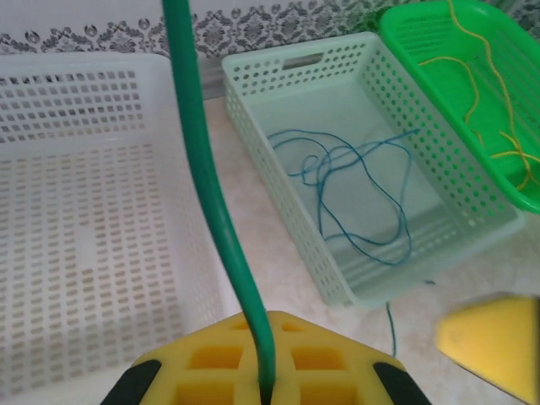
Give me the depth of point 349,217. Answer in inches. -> 17.2
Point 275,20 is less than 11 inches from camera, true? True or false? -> false
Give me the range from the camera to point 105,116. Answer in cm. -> 39.6
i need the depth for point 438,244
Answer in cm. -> 44.1
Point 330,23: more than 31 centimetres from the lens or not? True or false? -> true
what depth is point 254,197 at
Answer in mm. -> 428
